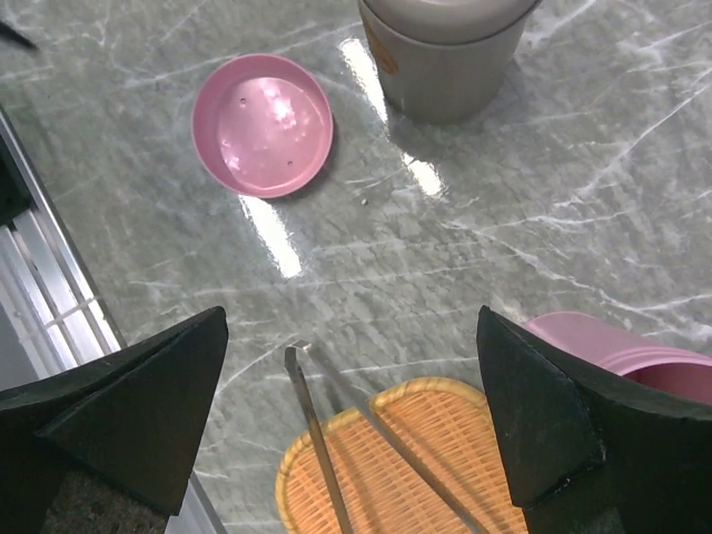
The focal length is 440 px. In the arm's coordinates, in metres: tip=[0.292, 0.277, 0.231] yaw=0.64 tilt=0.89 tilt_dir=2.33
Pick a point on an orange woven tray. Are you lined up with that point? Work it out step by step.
Orange woven tray: pixel (438, 416)
Where the gripper would land if it went straight down: (396, 288)
Gap right in the picture: about 0.035 m
Gap up in the picture: about -0.100 m
Picture right, in the arm's axes = (cos(yaw), sin(yaw)) = (cos(0.64), sin(0.64)) = (0.802, 0.597)
Picture up, in the arm's axes = (-sin(yaw), cos(yaw)) = (-0.597, 0.802)
Move = gap right * picture right + gap up * picture up = 0.035 * (0.802, 0.597) + (-0.100) * (-0.597, 0.802) = (0.088, -0.059) m
New position = tip + move = (0.292, 0.277) + (0.088, -0.059) = (0.380, 0.218) m
Length of the move = sqrt(0.088^2 + (-0.059)^2) = 0.106 m
Lined up (within 0.02 m)? 0.106 >= 0.02, so no
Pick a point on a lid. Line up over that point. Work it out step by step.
Lid: pixel (428, 21)
Where the gripper would land if it went straight down: (396, 288)
Gap right in the picture: about 0.027 m
Gap up in the picture: about 0.135 m
Picture right, in the arm's axes = (cos(yaw), sin(yaw)) = (cos(0.64), sin(0.64)) = (0.802, 0.597)
Picture up, in the arm's axes = (-sin(yaw), cos(yaw)) = (-0.597, 0.802)
Move = gap right * picture right + gap up * picture up = 0.027 * (0.802, 0.597) + 0.135 * (-0.597, 0.802) = (-0.059, 0.124) m
New position = tip + move = (0.292, 0.277) + (-0.059, 0.124) = (0.233, 0.401) m
Length of the move = sqrt((-0.059)^2 + 0.124^2) = 0.137 m
Lined up before the move (within 0.02 m)? 0.137 >= 0.02, so no
